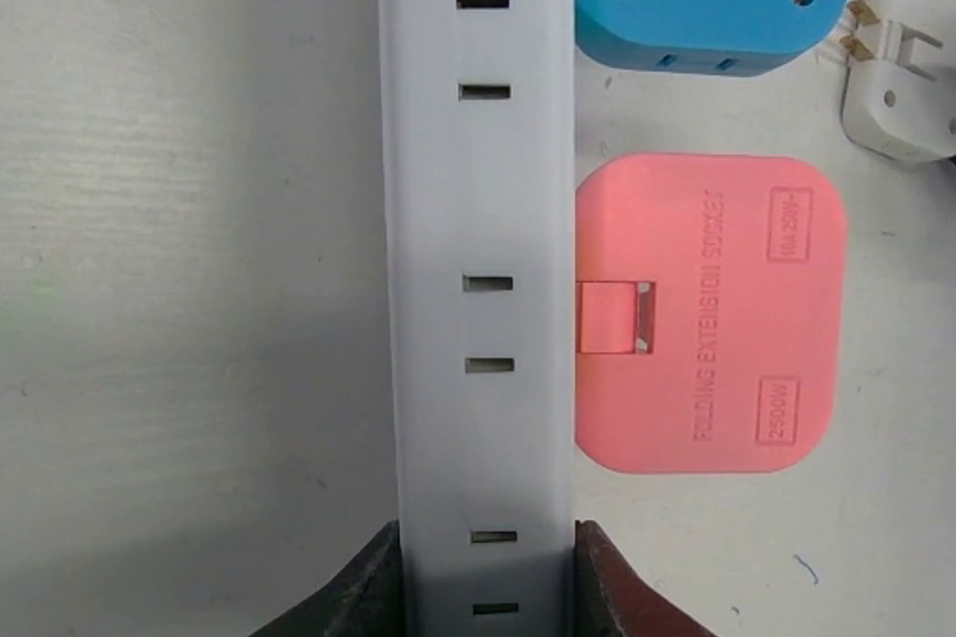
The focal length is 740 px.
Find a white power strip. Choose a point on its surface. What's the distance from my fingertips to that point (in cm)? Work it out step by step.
Where the fingertips would meet: pixel (497, 531), depth ≈ 14.8 cm
White power strip: pixel (478, 25), depth ≈ 10.9 cm
Forward = object depth - fingertip depth = 10.9 - 14.8 = -3.9 cm
Right of the fingertips ≈ -0.1 cm
Down from the fingertips ≈ -8.2 cm
Straight-line distance = √(forward² + right² + down²) = √((-3.9)² + (-0.1)² + (-8.2)²) = 9.1 cm
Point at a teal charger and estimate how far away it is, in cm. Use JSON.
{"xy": [679, 12], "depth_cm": 13.7}
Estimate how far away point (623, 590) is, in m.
0.104
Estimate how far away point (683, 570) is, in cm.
26.1
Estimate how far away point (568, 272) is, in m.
0.118
